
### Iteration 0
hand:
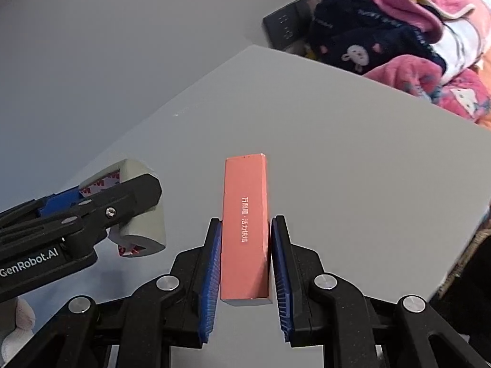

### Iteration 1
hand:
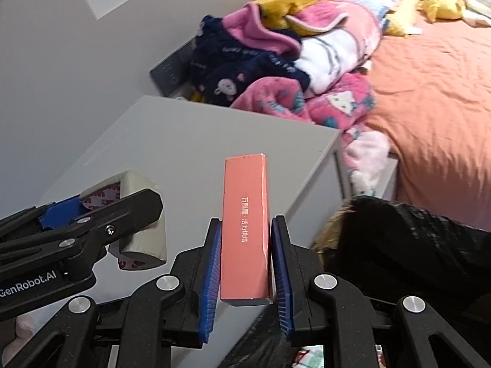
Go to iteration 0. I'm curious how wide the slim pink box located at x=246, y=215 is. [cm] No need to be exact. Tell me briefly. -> Close to 2 cm.
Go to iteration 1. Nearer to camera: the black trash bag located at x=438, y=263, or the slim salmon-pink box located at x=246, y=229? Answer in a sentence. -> The nearer one is the slim salmon-pink box.
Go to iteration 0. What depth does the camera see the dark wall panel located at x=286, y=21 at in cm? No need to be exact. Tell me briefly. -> About 57 cm.
